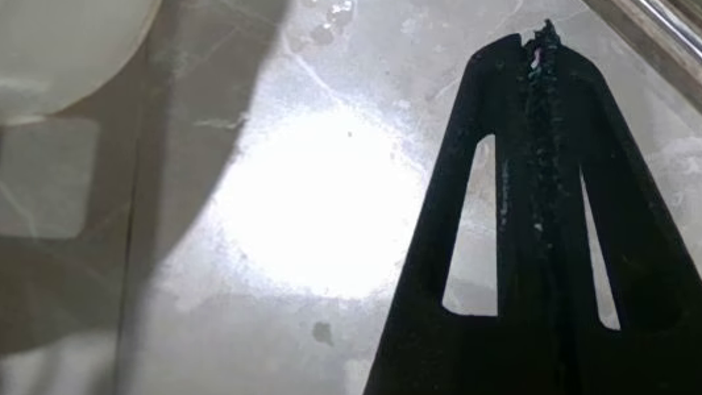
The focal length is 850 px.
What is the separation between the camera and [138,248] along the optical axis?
0.685m

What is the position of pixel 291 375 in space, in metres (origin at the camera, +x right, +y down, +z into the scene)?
(-0.042, 0.130, 0.658)

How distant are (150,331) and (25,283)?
0.343ft

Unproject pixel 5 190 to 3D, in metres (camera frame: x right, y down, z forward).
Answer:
(-0.267, -0.008, 0.705)

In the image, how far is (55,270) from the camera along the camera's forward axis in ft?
2.265

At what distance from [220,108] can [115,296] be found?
16.3cm

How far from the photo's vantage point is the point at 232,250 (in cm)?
67.6

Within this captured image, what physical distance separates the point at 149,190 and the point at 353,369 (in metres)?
0.210

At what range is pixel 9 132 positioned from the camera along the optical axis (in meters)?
0.711

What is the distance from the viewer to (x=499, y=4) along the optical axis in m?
0.683

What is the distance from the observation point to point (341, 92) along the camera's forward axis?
0.686 m

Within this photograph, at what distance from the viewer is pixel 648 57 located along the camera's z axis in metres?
0.635

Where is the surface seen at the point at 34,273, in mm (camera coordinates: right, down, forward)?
(-238, 55, 692)

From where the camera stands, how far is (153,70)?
2.317 feet

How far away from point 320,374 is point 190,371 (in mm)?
97

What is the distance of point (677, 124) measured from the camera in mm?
649

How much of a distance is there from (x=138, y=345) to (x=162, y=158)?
14.2 centimetres
